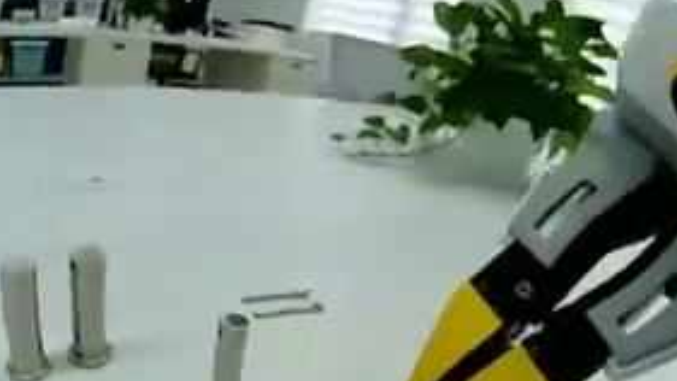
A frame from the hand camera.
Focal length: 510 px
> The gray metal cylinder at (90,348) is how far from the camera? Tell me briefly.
About 9.7 inches.
